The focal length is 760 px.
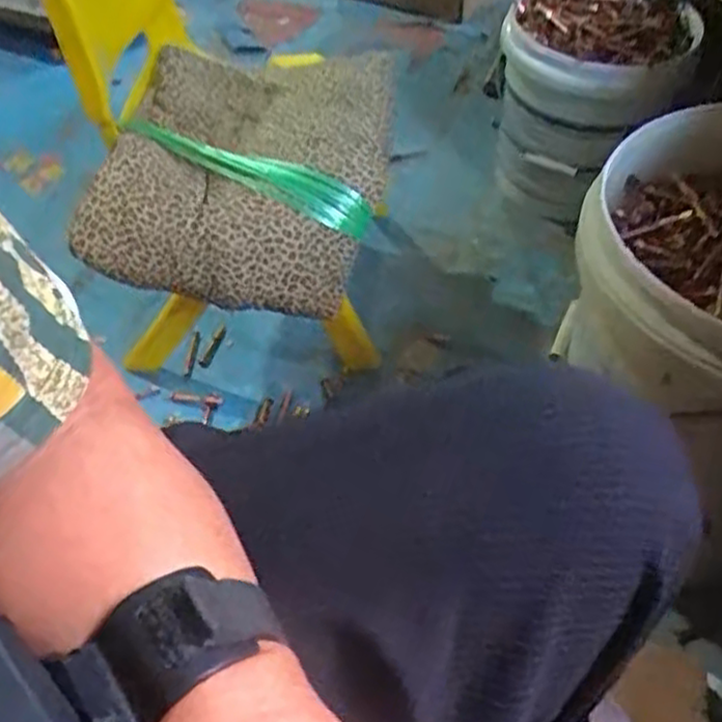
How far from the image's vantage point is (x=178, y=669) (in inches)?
8.53

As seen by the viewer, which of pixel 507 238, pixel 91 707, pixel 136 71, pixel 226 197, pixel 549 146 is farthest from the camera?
pixel 507 238

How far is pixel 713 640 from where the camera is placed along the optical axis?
70.6 cm

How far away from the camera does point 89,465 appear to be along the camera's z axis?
0.263m

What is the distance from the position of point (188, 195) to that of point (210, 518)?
0.510 meters

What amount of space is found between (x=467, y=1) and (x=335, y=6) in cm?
35.3

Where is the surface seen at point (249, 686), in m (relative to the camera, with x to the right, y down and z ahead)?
(-0.032, 0.092, 0.214)

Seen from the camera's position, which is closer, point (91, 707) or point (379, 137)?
point (91, 707)

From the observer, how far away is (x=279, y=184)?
719 mm

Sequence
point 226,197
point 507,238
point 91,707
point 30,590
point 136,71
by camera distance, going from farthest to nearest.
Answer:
1. point 507,238
2. point 136,71
3. point 226,197
4. point 30,590
5. point 91,707

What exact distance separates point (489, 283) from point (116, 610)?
800 millimetres

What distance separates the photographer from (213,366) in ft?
3.178

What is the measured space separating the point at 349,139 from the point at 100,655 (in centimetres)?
59.2

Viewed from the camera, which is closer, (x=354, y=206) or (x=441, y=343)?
(x=354, y=206)

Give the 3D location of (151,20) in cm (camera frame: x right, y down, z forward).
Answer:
(-23.8, -38.9, 86.2)

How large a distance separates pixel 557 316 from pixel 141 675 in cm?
74.0

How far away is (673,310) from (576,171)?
0.515 m

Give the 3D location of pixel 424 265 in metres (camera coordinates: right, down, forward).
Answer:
(0.084, -0.127, 0.998)

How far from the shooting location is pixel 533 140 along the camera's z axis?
97.1 centimetres

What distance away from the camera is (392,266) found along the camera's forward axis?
1.011 meters

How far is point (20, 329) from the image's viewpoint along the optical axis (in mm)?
254

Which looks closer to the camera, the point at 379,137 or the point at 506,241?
the point at 379,137

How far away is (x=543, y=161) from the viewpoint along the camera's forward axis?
987mm
